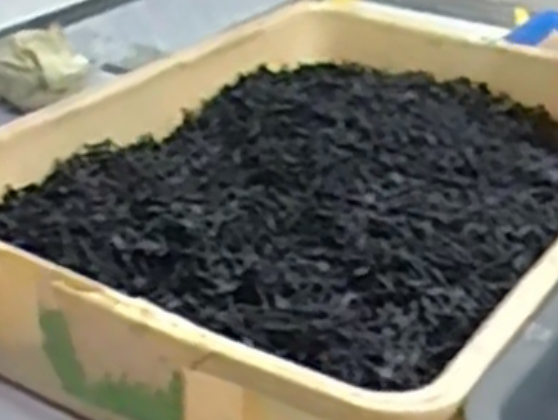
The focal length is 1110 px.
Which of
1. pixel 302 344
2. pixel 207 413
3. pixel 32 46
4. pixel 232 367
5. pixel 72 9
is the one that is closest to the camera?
pixel 232 367

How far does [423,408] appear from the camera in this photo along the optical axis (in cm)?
47.2

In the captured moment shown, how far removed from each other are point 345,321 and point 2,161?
0.238m

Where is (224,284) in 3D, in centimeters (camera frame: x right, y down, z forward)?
(-3.3, 4.4, 66.3)

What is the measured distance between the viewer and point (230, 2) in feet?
4.502

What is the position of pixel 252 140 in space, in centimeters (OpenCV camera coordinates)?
(-1.9, -5.0, 79.5)

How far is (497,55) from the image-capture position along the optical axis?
93.0cm

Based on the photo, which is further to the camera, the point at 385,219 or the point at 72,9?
the point at 72,9

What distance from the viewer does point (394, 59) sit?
0.964m

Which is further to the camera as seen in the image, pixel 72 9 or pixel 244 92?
pixel 72 9

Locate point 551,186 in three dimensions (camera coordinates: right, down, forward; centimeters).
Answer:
(18.2, -1.6, 75.7)

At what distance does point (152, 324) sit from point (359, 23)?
520mm

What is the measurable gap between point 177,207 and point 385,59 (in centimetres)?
33.9

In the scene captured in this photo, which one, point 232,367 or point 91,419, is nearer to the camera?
point 232,367

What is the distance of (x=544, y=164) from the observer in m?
0.790

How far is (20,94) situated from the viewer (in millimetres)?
947

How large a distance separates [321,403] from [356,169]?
290 millimetres

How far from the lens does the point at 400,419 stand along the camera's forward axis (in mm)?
475

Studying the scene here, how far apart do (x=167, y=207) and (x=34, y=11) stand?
24.80 inches

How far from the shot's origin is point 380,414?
47.5 centimetres

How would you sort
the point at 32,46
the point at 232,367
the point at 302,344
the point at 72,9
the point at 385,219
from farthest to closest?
the point at 72,9, the point at 32,46, the point at 385,219, the point at 302,344, the point at 232,367

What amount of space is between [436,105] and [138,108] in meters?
0.259

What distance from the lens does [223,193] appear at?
2.382ft
